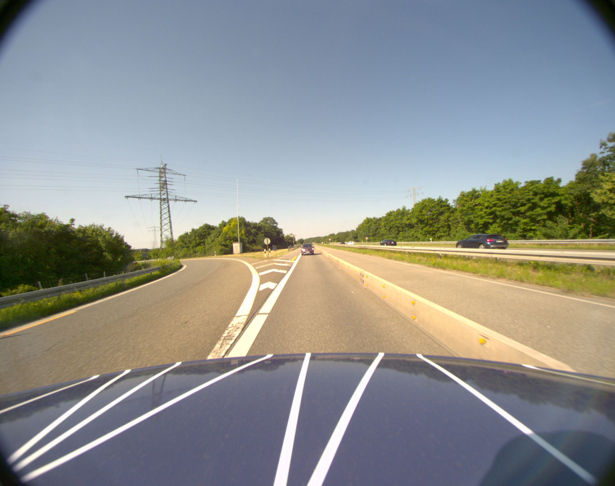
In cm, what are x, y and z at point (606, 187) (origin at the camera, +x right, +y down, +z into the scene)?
(2368, -462, 1717)

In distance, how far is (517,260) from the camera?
8915 mm

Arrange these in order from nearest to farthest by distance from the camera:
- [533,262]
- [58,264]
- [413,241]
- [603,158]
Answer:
[533,262] → [58,264] → [603,158] → [413,241]

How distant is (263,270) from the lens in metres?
14.2

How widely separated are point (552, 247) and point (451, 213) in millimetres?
26770

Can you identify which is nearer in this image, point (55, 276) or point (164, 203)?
point (55, 276)

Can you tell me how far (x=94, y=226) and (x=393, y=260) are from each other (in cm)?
2869

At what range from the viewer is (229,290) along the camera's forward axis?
8330 millimetres

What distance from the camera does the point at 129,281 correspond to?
13179 mm

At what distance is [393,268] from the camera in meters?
12.1

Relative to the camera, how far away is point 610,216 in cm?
1745

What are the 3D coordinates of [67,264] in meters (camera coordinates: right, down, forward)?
(-18.33, 1.49, 16.45)

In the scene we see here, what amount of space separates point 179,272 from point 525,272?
22417 mm

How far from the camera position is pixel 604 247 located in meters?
15.6

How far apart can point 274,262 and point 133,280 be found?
9737 millimetres

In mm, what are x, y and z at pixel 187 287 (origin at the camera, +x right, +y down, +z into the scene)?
(-5596, 1945, 9932)

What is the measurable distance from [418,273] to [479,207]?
31.6 meters

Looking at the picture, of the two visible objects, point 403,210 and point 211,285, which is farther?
point 403,210

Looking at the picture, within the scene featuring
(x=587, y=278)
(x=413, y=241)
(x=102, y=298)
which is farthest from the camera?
(x=413, y=241)

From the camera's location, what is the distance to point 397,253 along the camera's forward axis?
18265mm

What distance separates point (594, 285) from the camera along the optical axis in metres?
5.52

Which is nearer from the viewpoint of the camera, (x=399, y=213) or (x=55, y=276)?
(x=55, y=276)

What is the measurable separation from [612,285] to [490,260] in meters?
4.40
